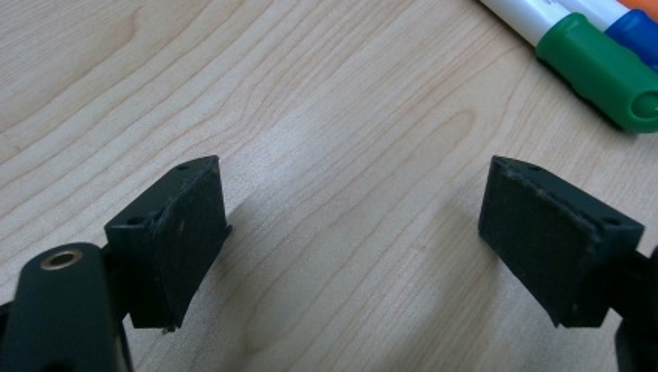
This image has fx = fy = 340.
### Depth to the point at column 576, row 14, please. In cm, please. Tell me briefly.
11.7cm from the camera.

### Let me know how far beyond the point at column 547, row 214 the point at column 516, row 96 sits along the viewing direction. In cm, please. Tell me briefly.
About 5.7cm.

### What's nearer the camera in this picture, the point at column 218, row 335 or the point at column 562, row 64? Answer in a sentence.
The point at column 218, row 335 is closer to the camera.

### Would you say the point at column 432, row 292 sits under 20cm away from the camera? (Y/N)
Y

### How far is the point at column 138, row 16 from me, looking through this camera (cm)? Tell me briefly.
Approximately 13.8cm.

